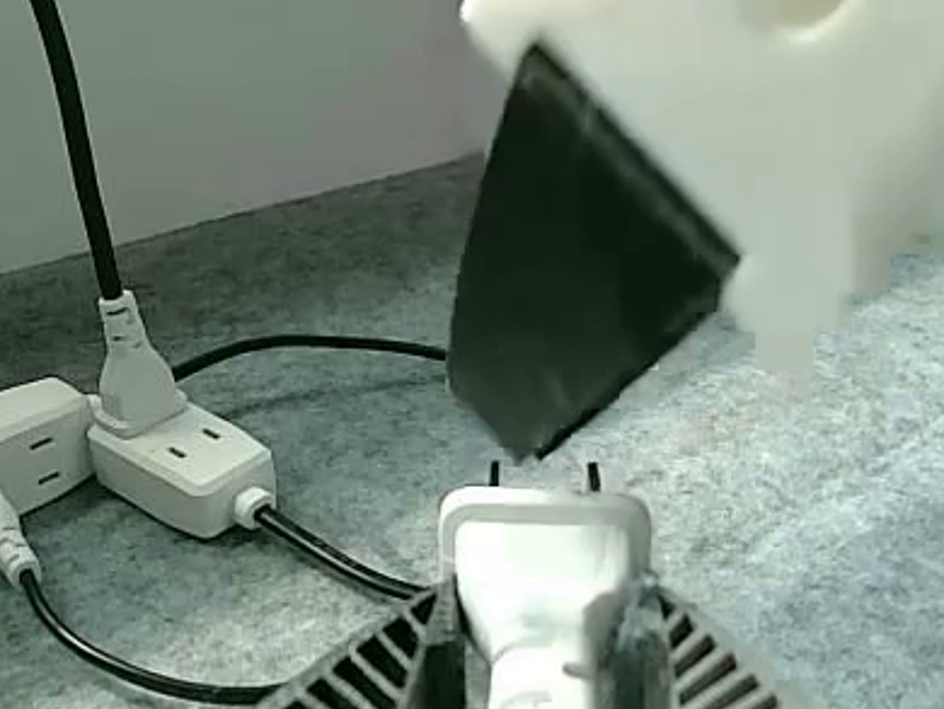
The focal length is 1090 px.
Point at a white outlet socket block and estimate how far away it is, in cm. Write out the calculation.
Location: (185, 470)
Opposite edges: (153, 513), (208, 414)
Apparent size = sqrt((208 - 153)**2 + (513 - 414)**2) = 113 px
Real size ~ 3.2 cm
Depth = focal length * real size / apparent size = 1090 * 3.2 / 113 = 30.9 cm
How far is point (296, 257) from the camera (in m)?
0.447
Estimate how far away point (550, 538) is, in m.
0.128
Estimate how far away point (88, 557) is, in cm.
28.9
